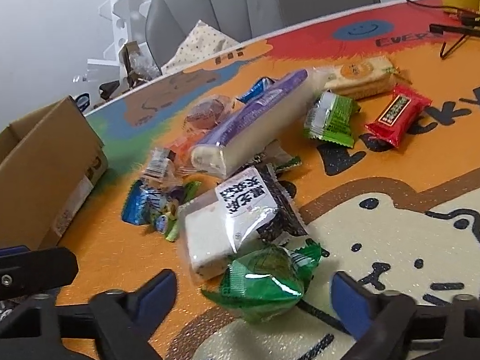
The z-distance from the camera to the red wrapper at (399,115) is 23 cm.
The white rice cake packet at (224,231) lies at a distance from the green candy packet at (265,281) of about 6 cm.
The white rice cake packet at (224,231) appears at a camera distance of 20 cm.
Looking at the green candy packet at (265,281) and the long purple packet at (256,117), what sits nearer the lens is the green candy packet.
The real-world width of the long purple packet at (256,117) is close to 3 cm.
